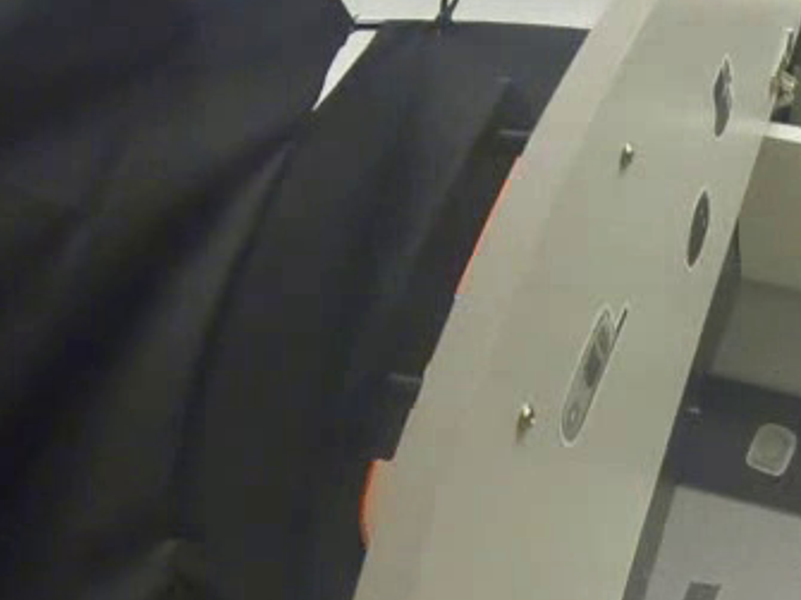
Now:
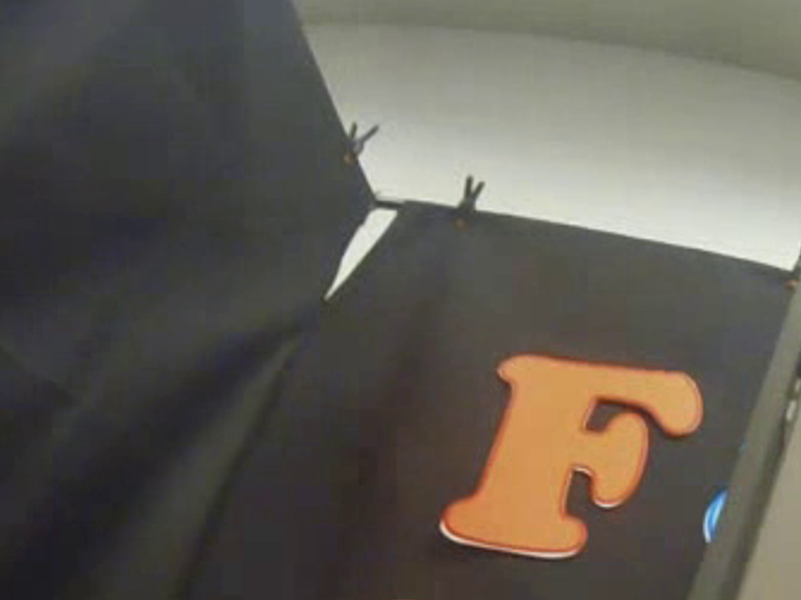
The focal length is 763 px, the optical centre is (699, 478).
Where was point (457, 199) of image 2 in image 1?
[434, 14]
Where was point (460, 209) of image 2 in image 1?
[437, 21]
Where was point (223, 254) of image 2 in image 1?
[216, 81]
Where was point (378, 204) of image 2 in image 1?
[358, 26]
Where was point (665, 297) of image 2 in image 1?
hidden
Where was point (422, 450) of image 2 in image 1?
[413, 233]
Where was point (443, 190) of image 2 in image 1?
[420, 7]
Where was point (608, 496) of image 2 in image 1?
hidden
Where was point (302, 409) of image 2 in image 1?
[298, 212]
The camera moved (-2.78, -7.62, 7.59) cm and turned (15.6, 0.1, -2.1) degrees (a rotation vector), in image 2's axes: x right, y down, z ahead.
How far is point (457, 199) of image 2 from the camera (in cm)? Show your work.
In image 1: (434, 14)
Lens distortion: too large to triangulate
Depth ≈ 112.5 cm
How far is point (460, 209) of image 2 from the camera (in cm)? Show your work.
In image 1: (437, 21)
Lens distortion: too large to triangulate
Depth ≈ 110.2 cm
